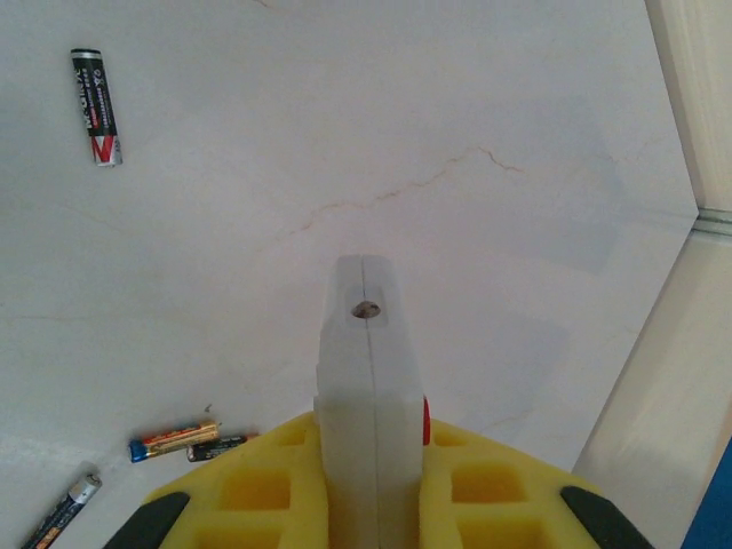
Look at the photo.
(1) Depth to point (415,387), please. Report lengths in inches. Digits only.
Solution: 2.5
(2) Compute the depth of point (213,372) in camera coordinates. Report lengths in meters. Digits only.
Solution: 0.239
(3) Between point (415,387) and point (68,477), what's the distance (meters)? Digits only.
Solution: 0.218
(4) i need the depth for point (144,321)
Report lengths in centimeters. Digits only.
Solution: 21.0
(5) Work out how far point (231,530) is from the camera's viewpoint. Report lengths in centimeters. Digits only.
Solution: 5.9
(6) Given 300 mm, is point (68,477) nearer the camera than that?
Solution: Yes.
